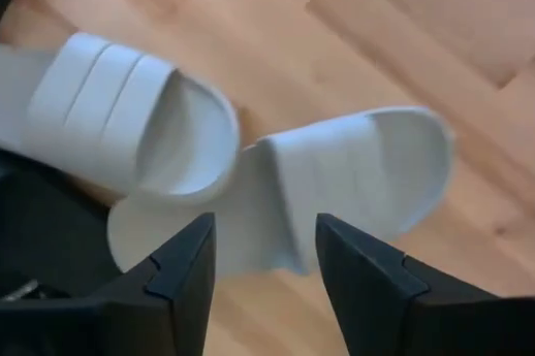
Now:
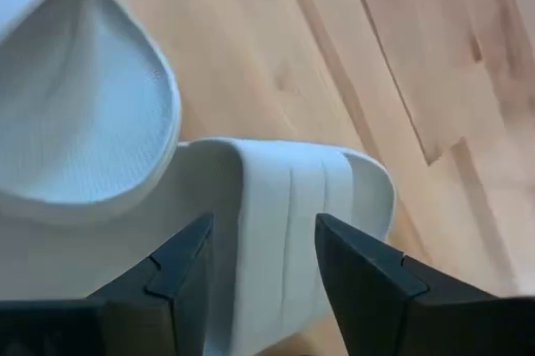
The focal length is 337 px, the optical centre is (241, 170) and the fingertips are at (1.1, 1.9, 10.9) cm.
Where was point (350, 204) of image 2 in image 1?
[378, 161]
